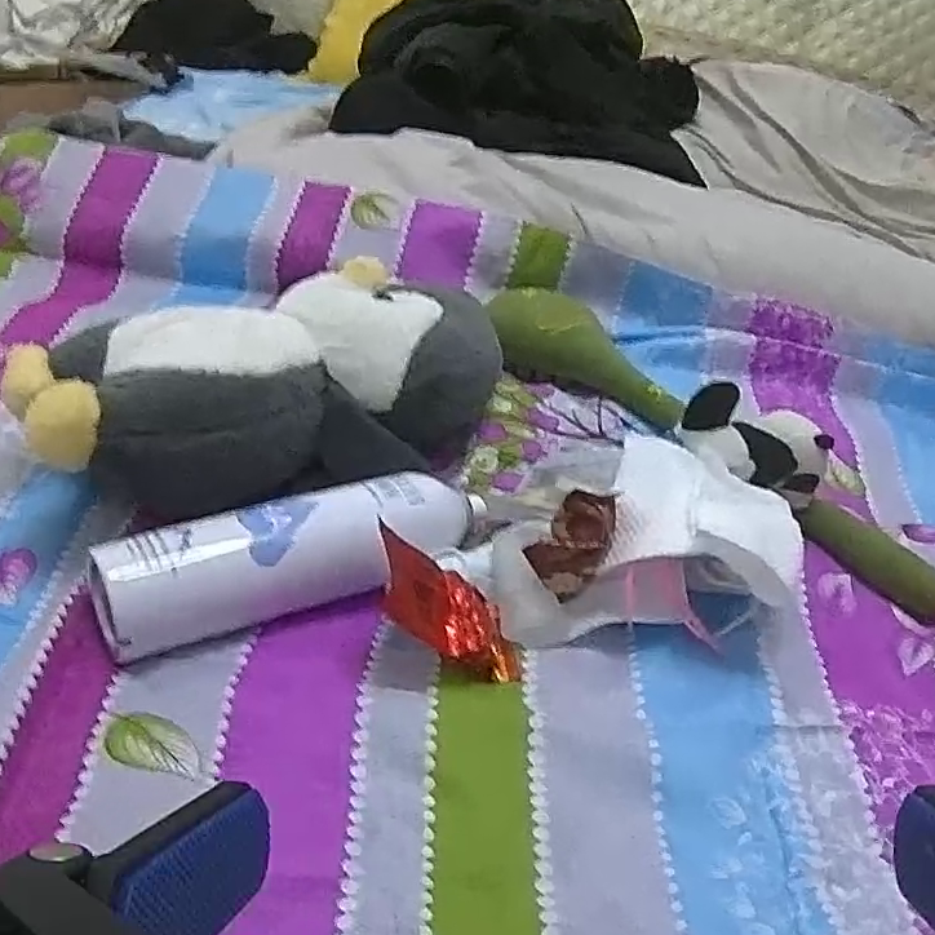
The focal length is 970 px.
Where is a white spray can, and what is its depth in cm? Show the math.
Position in the image: (278, 561)
Edges: (269, 502), (301, 613)
Span in the image = √((301 − 269)² + (613 − 502)²) = 116 px
Actual span ≈ 6.0 cm
Distance = focal length × actual span ÷ span in the image = 970 × 6.0 ÷ 116 = 50.2 cm
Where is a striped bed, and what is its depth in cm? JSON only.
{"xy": [484, 793], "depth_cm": 42.4}
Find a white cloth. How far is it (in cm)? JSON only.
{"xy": [717, 522], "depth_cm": 51.2}
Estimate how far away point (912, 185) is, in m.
1.144
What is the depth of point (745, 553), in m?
0.493
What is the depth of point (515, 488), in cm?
62.5
